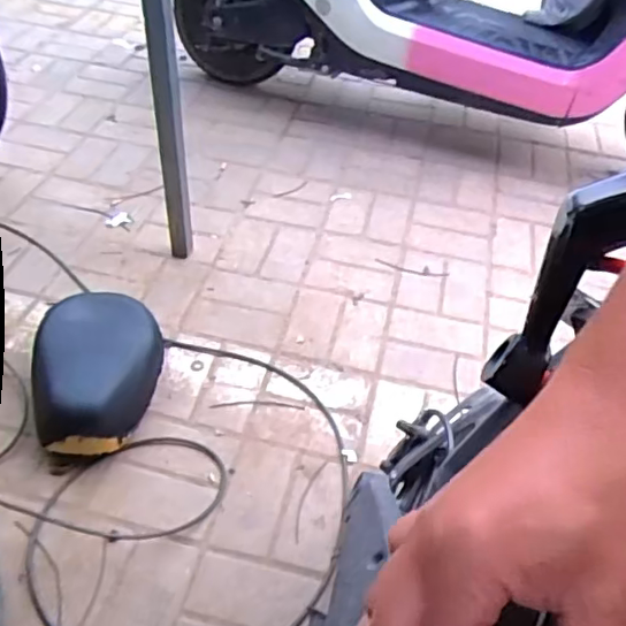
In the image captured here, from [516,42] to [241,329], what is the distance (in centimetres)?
98.2

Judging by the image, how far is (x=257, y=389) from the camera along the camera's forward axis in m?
1.15

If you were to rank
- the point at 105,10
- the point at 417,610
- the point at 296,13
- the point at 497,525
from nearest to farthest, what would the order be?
the point at 497,525, the point at 417,610, the point at 296,13, the point at 105,10

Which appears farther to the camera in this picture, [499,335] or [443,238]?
[443,238]

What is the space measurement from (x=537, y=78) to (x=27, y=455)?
138.0cm

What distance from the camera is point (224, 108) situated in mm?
1818

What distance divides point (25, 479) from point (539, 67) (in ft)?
4.62

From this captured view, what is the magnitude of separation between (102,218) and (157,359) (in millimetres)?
505

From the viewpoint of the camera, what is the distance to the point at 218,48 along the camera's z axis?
1815 mm

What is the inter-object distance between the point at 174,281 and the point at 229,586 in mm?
639

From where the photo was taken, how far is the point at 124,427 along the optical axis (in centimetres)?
101.1

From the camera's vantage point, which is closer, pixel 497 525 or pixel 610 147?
pixel 497 525

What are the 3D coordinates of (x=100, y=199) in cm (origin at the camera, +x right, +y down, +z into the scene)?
(-49.3, -26.3, 148.6)

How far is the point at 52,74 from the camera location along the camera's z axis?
74.89 inches

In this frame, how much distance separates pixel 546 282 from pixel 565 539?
0.18 meters

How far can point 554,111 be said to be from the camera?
5.172 ft

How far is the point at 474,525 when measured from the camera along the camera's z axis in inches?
7.86

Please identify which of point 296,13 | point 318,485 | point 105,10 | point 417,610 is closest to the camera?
point 417,610

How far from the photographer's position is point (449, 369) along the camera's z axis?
4.032 feet

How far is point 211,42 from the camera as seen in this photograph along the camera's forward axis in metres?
1.80

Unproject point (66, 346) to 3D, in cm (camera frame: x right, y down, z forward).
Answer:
(-40.9, 5.6, 106.0)

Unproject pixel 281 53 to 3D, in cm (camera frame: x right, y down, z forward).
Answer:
(-8.5, -69.5, 171.4)

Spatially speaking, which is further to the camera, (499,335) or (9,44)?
(9,44)
